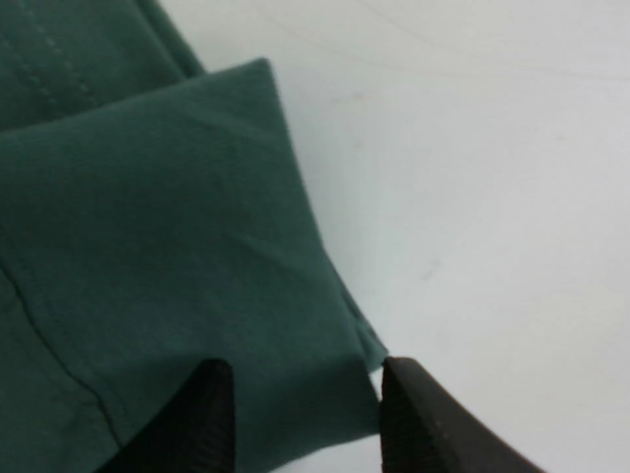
What is the direct line distance between the surface at (18, 327) and the cuff @ (153, 230)?
A: 2.2 centimeters
B: 3.3 centimeters
C: 1.5 centimeters
B: 3.3 centimeters

Tell me the distance from the viewpoint to the surface at (18, 327).
A: 16.7 centimeters
B: 7.2 centimeters
C: 11.0 centimeters
D: 25.5 centimeters
C: 11.0 centimeters

Find the depth of the cuff @ (153, 230).
A: 28.4 centimeters
B: 10.6 centimeters
C: 17.3 centimeters
B: 10.6 centimeters

Estimate the distance from the camera to the surface at (18, 200).
A: 40.6 centimeters
B: 20.1 centimeters
C: 9.9 centimeters
D: 4.9 centimeters
C: 9.9 centimeters

Is the surface at (288, 20) more than 30 centimeters from where the picture was taken?
A: No
B: Yes
A: No

Compute the norm of the vector from the surface at (288, 20) to the surface at (109, 295).
A: 24.3 centimeters
B: 6.0 centimeters
C: 12.1 centimeters
B: 6.0 centimeters

how far is the surface at (29, 83) from the surface at (128, 370) in real life
A: 5.6 centimeters
B: 8.4 centimeters
A: 5.6 centimeters

please estimate depth for the surface at (221, 246)
A: 10.8 centimeters
B: 5.0 centimeters
C: 50.5 centimeters
D: 23.4 centimeters
A: 10.8 centimeters

